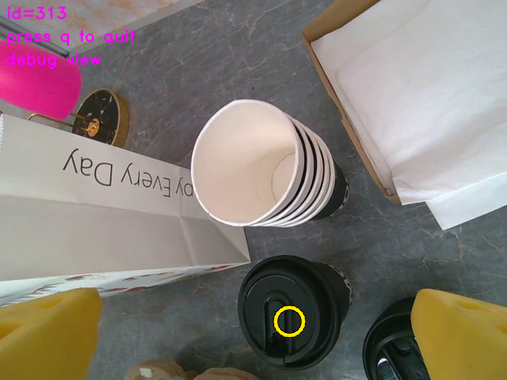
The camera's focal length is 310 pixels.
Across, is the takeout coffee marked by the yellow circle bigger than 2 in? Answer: Yep
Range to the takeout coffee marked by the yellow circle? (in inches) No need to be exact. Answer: 9 in
